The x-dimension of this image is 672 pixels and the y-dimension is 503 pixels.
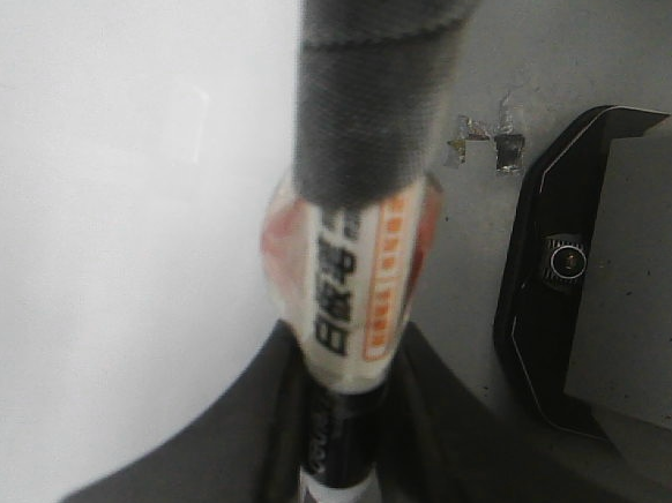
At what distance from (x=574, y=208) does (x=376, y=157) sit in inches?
34.14

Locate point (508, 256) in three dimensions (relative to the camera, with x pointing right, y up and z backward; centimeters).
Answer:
(30.7, -0.9, -100.3)

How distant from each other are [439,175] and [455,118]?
0.358ft

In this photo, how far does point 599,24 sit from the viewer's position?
0.981 metres

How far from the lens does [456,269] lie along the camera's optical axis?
1.021 m

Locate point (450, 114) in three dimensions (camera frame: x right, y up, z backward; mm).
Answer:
(210, 250, -1022)

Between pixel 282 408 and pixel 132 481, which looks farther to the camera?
pixel 282 408

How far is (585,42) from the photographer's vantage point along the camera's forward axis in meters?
0.985

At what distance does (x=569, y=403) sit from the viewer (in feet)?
2.803

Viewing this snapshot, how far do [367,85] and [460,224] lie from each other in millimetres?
967

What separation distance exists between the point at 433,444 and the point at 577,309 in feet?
2.700

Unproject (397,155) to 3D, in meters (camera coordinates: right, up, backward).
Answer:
(0.009, 0.014, -0.084)

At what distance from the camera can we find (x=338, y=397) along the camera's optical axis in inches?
4.06

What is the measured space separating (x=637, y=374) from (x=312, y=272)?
677 millimetres

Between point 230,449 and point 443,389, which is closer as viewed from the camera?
point 230,449

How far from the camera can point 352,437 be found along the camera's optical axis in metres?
0.108

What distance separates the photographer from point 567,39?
3.246 ft

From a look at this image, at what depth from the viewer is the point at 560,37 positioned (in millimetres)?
991

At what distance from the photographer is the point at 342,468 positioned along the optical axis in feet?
0.365

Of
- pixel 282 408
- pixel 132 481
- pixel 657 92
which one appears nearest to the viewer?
pixel 132 481

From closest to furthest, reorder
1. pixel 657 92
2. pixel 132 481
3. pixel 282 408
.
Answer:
pixel 132 481, pixel 282 408, pixel 657 92

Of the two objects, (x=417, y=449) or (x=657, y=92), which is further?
(x=657, y=92)

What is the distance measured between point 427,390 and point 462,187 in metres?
0.962
